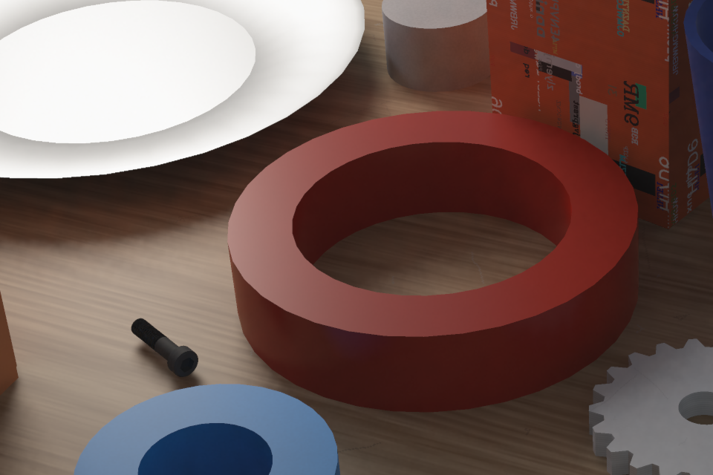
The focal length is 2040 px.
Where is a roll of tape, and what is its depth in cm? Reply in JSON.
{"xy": [443, 332], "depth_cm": 50.7}
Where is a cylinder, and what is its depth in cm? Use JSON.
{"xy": [436, 43], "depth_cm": 64.6}
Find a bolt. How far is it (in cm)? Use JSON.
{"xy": [166, 348], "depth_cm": 54.2}
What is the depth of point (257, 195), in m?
0.57
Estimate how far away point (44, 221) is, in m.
0.61
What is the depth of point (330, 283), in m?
0.53
